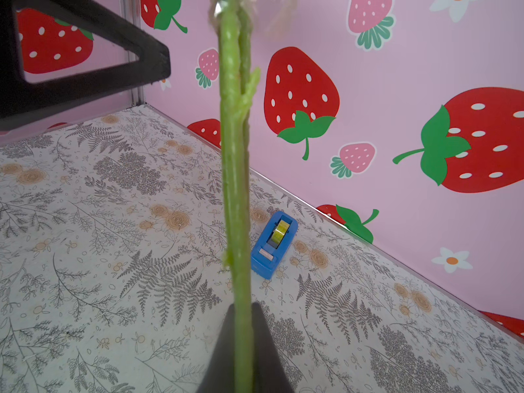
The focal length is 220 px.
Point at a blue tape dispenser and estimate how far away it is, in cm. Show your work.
Location: (271, 246)
Endpoints: (256, 272), (289, 216)
Span in the image = √((289 - 256)² + (272 - 216)²) = 65 px
True span ≈ 12.2 cm
Distance = focal length × true span / span in the image = 220 × 12.2 / 65 = 41.3 cm
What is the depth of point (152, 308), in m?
0.316
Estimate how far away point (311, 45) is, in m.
0.422
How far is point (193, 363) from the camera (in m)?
0.286
